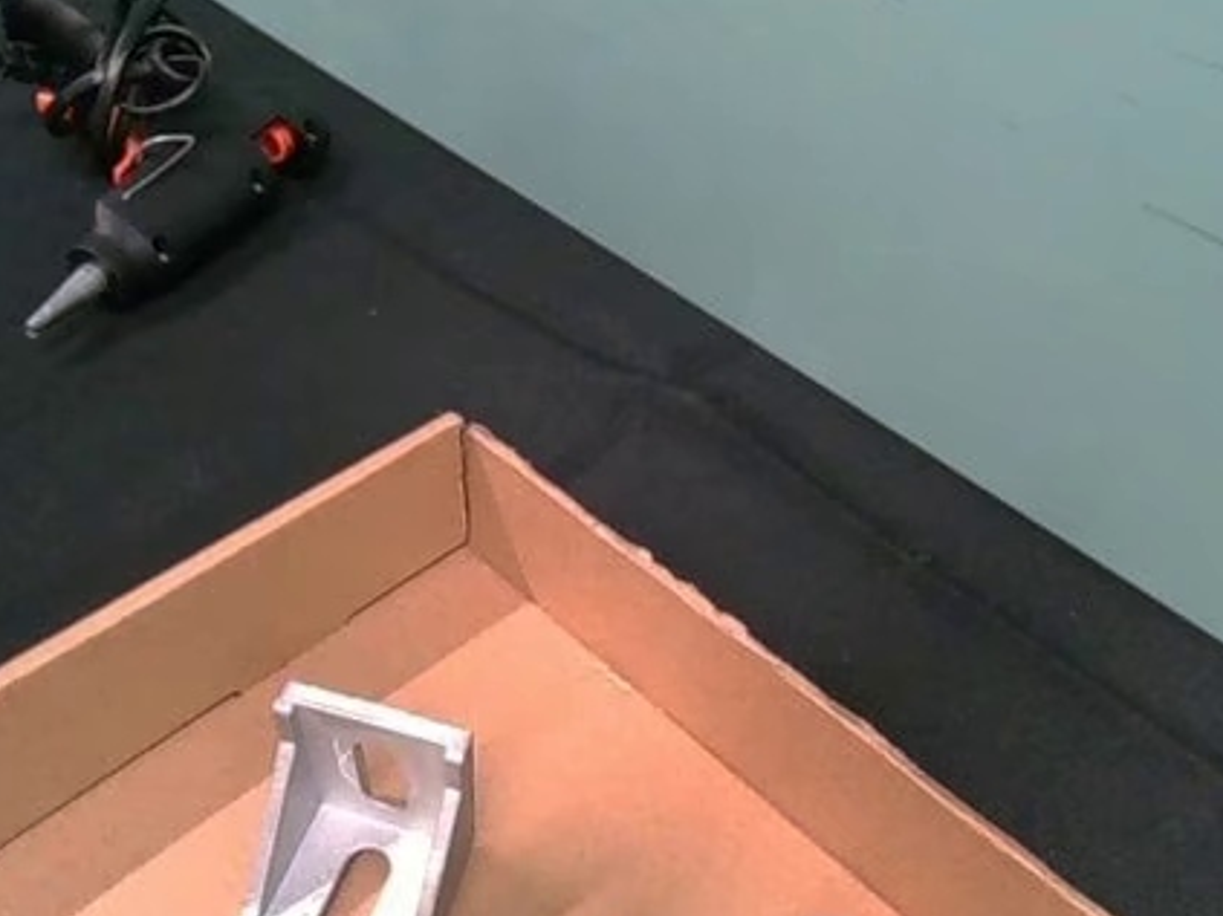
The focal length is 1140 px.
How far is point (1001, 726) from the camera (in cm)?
26.2
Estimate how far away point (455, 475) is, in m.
0.261
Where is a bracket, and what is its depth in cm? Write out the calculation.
Position in the image: (325, 816)
Edge pixels: (264, 832), (458, 880)
Span in pixels = sqrt((458 - 264)^2 + (880 - 832)^2) = 200 px
Real span: about 3.7 cm
Distance from the camera = focal length * real span / span in pixels = 1140 * 3.7 / 200 = 21.1 cm
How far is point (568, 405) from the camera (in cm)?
31.6
